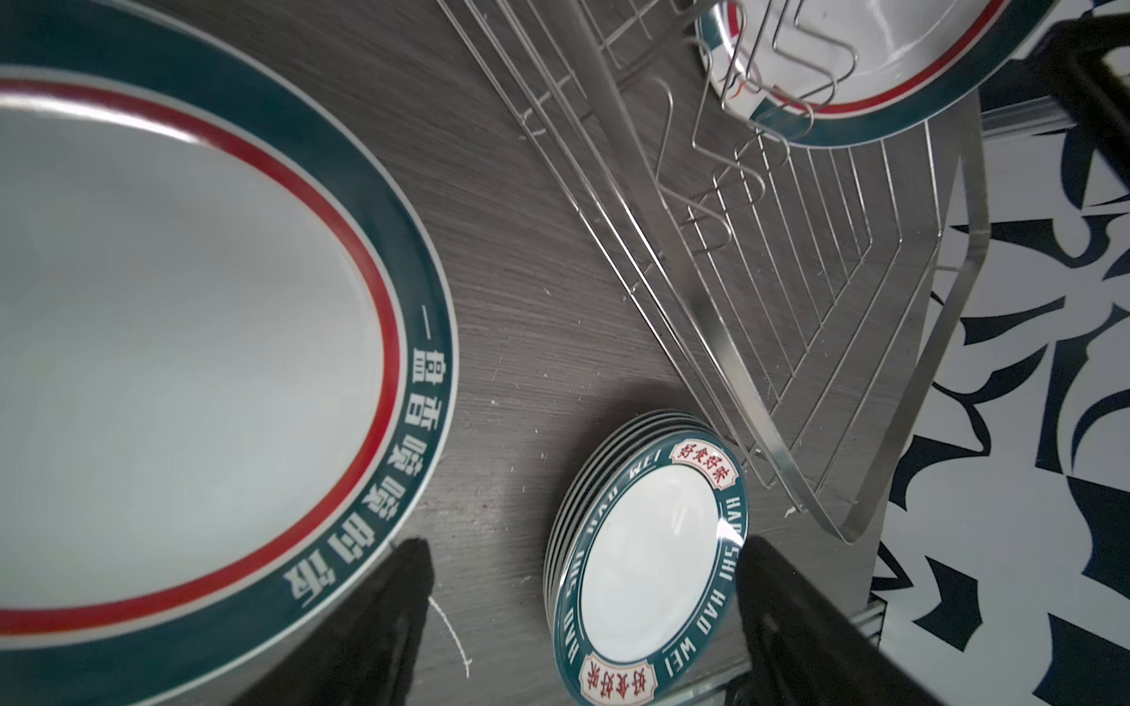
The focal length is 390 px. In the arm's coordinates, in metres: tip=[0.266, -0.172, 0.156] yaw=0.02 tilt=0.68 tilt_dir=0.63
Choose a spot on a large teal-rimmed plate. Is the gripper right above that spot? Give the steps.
Large teal-rimmed plate: at (272, 133)
Going straight down, the gripper lands at: (427, 415)
Gap right in the image ~ -0.058 m
Gap up in the image ~ 0.113 m
Image right, in the arm's axes = (cos(yaw), sin(yaw)) = (cos(0.02), sin(0.02)) = (1.000, 0.020)
Image up, in the arm's axes = (-sin(yaw), cos(yaw)) = (-0.020, 1.000)
Move = gap right * image right + gap up * image up = -0.058 * (1.000, 0.020) + 0.113 * (-0.020, 1.000) = (-0.060, 0.112) m
Goal = tip + move = (0.266, -0.172) + (-0.060, 0.112) = (0.206, -0.060) m
Length of the move = sqrt((-0.060)**2 + 0.112**2) = 0.127 m
Lined up (within 0.02 m)? 0.127 >= 0.02, so no
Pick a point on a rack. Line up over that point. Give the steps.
Rack: at (771, 251)
Going straight down, the gripper lands at: (427, 415)
Gap right in the image ~ 0.307 m
Gap up in the image ~ 0.099 m
Image right, in the arm's axes = (cos(yaw), sin(yaw)) = (cos(0.02), sin(0.02)) = (1.000, 0.020)
Image up, in the arm's axes = (-sin(yaw), cos(yaw)) = (-0.020, 1.000)
Move = gap right * image right + gap up * image up = 0.307 * (1.000, 0.020) + 0.099 * (-0.020, 1.000) = (0.305, 0.105) m
Goal = tip + move = (0.266, -0.172) + (0.305, 0.105) = (0.571, -0.067) m
Length of the move = sqrt(0.305**2 + 0.105**2) = 0.323 m
Already lined up (within 0.02 m)? 0.323 >= 0.02, so no
